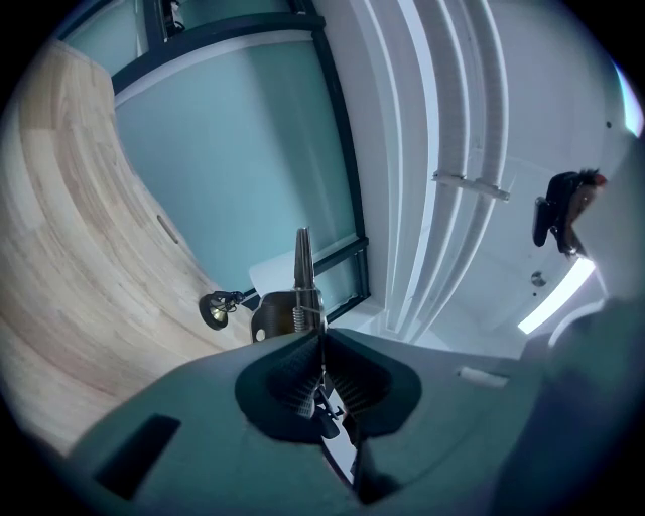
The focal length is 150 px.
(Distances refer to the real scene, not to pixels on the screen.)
Going straight from pixel (390, 303) to pixel (283, 221) covers 168.5 centimetres.
Going straight from pixel (312, 117) to pixel (342, 240) covers 95.0 centimetres.
Going straight from pixel (227, 136) to pixel (423, 173) covers 113.2 centimetres.
From the camera's viewpoint, the closer of pixel (423, 173) and pixel (342, 240) is pixel (423, 173).
Between pixel (227, 136) and pixel (283, 221), the one that comes first in depth is pixel (227, 136).
The scene depth at pixel (312, 117) is 72.9 centimetres.
